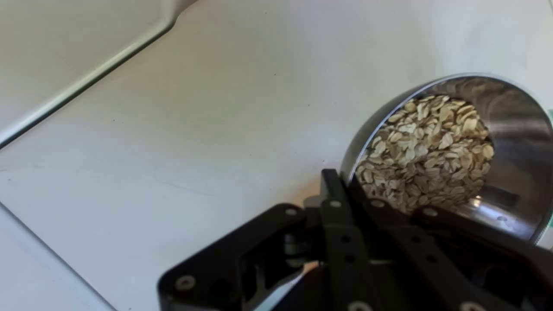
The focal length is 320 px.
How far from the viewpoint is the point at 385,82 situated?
29.2cm

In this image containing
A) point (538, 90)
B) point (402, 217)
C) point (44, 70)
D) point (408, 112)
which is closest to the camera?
point (402, 217)

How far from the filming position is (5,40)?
0.691 feet

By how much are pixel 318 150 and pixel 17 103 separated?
22.6 centimetres

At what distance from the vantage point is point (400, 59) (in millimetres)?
293

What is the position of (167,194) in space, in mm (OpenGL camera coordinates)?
(-89, -30, -253)

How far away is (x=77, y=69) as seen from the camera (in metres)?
0.22

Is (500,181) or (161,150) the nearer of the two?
(500,181)

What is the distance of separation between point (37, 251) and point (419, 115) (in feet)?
0.91

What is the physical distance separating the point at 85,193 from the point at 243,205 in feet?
0.39

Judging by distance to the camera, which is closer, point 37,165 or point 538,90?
point 37,165

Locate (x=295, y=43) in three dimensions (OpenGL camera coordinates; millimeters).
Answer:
(14, 94, -263)

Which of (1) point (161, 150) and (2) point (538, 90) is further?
(2) point (538, 90)

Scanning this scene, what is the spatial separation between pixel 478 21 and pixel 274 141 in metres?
0.23

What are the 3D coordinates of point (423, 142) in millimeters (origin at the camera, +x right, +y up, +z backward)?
(82, 8, -181)

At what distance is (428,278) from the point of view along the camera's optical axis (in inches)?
3.15

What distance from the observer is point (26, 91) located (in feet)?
0.71

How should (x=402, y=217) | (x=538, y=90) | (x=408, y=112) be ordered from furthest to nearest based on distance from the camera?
(x=538, y=90), (x=408, y=112), (x=402, y=217)

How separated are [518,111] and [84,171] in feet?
0.91

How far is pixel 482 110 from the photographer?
0.559 ft

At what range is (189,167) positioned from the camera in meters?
0.25

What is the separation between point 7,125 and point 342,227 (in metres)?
0.24

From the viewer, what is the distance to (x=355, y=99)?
0.938 ft
